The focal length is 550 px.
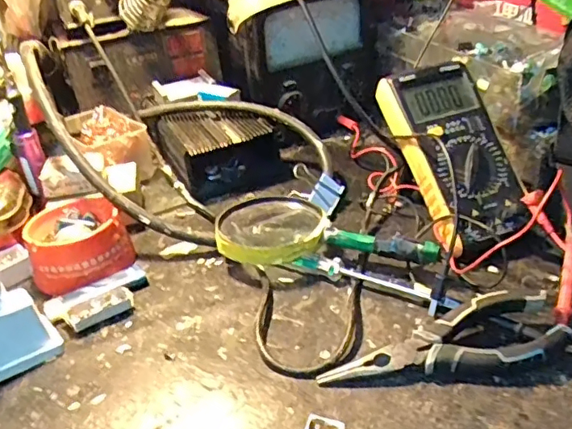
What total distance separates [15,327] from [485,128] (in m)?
0.403

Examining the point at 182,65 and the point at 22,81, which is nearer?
the point at 22,81

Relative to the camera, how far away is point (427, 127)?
469 mm

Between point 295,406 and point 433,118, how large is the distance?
271 millimetres

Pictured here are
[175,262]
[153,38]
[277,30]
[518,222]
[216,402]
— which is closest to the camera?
[216,402]

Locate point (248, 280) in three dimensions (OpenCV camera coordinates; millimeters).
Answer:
(-31, 54, 457)

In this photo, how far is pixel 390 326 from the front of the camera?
0.395m

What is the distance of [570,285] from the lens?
390 mm

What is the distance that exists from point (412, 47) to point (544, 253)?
0.312 metres

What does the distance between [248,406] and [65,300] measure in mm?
189

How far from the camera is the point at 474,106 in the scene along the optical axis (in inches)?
19.22

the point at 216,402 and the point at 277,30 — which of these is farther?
the point at 277,30

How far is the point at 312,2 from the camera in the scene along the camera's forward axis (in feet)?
2.057

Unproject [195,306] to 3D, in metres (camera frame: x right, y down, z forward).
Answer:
(-0.071, 0.072, 0.435)

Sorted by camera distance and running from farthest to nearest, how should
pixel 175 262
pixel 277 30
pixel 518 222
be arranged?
pixel 277 30 → pixel 175 262 → pixel 518 222

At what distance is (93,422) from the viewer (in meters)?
0.342

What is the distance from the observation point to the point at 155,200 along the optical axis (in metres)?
0.593

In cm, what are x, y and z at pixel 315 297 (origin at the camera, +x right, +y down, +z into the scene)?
(2.3, 6.5, 43.2)

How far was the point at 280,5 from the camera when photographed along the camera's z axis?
587mm

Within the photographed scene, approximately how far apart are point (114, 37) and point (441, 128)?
42.7 cm

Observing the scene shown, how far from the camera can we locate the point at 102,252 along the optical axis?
466mm

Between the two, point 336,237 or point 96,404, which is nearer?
point 96,404

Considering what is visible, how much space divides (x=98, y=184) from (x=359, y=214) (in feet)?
0.795
